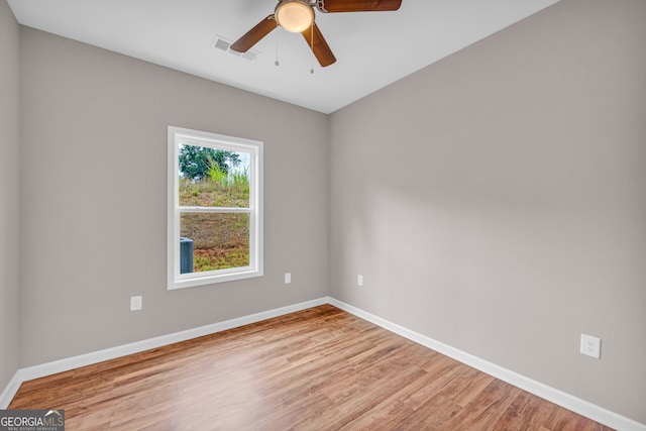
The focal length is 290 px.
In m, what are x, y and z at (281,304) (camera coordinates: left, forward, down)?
(0.52, 3.52, 1.10)

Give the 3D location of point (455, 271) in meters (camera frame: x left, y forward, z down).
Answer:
(-1.16, 2.49, 0.48)

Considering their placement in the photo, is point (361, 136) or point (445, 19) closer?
point (445, 19)

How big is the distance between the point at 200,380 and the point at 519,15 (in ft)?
11.6

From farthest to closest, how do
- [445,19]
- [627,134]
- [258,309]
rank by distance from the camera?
[258,309] → [445,19] → [627,134]

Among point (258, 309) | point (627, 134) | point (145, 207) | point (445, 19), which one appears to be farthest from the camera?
point (258, 309)

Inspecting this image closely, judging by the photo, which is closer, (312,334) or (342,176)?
(312,334)

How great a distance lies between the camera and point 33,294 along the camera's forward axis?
217 centimetres

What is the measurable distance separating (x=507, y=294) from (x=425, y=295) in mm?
725

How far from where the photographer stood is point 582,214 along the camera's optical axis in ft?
5.96

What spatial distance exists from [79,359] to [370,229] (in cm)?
291

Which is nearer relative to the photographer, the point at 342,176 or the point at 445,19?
the point at 445,19

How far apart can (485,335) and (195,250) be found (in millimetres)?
2794

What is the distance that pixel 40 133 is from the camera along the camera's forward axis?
7.20ft

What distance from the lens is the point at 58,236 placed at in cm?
226

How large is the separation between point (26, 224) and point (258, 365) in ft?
6.80

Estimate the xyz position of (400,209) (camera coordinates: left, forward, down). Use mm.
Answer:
(-809, 2994, -63)

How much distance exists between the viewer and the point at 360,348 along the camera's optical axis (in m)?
2.67

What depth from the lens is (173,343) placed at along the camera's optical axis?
2.74m

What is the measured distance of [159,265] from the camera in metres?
2.70

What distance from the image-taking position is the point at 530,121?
2039mm

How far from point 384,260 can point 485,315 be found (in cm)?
112

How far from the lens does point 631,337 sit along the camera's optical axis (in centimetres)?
164
